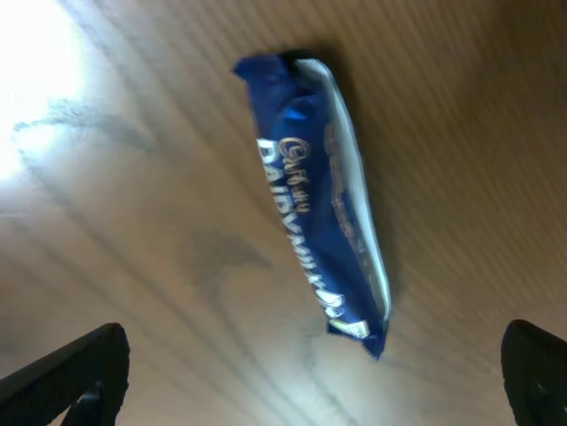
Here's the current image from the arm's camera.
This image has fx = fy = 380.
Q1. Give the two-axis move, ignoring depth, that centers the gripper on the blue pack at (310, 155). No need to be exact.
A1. 0 millimetres right, 31 millimetres up.

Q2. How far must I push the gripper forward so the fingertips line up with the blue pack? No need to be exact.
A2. About 66 millimetres.

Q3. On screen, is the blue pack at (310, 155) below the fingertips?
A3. No.

